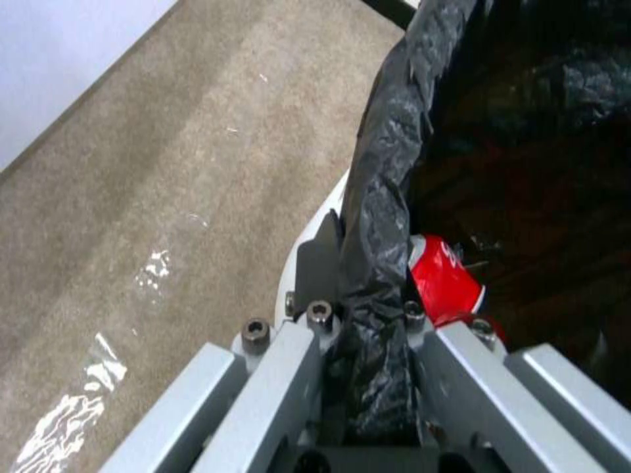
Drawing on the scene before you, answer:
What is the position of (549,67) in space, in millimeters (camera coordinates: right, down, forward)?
(125, -67, 170)

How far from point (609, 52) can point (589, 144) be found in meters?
0.04

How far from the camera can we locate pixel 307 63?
706 millimetres

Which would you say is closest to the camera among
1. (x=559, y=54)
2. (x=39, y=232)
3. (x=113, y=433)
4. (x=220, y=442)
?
(x=220, y=442)

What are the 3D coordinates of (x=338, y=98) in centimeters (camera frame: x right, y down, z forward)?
(5.3, -21.9, 68.9)

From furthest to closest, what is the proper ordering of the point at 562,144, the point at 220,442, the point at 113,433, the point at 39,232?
1. the point at 39,232
2. the point at 113,433
3. the point at 562,144
4. the point at 220,442

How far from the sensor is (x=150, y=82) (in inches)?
22.07

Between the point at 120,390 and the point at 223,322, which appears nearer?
the point at 120,390

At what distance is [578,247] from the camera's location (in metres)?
0.21

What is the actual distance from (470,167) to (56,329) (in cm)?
45.9

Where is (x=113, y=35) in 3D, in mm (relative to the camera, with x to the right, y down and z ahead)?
(-320, -238, 509)

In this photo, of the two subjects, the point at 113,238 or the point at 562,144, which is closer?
the point at 562,144

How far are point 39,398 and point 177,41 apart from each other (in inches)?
19.54

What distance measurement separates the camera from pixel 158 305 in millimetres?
424

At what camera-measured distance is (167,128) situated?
0.53 meters

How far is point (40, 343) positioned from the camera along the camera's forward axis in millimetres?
371

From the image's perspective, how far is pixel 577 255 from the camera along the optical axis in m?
0.21

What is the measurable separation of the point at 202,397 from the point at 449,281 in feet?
0.71

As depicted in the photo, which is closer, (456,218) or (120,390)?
(456,218)

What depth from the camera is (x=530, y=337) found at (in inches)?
8.71

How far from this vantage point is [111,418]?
362 millimetres

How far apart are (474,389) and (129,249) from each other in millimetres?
472

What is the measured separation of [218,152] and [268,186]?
3.72 inches
